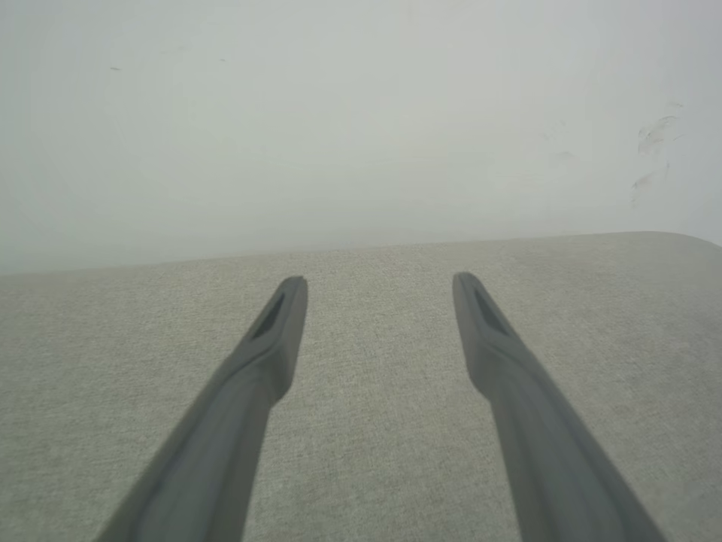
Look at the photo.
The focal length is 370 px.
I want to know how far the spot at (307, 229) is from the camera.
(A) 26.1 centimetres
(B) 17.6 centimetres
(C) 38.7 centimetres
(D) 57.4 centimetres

D

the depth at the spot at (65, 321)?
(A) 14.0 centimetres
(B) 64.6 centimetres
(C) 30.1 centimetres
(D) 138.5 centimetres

C

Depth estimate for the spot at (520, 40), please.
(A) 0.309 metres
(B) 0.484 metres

B

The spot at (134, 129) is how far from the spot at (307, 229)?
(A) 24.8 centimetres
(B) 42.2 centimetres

A

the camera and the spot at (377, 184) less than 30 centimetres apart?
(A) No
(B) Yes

A

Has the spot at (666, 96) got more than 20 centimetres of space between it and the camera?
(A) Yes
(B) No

A

